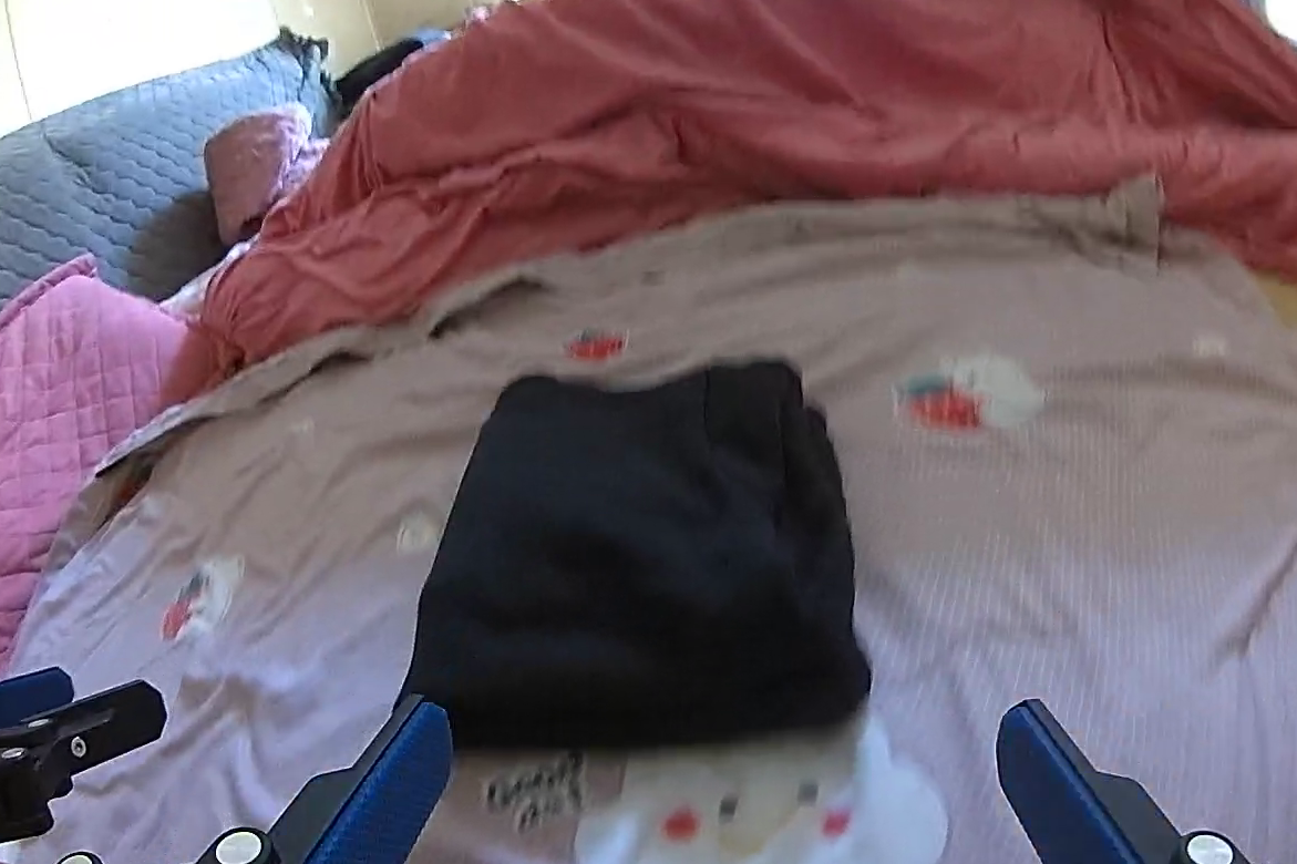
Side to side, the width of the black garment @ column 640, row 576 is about twenty centimetres.
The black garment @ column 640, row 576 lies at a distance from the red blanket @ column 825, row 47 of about sixty-six centimetres.
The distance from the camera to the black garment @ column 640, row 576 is twenty-eight centimetres.
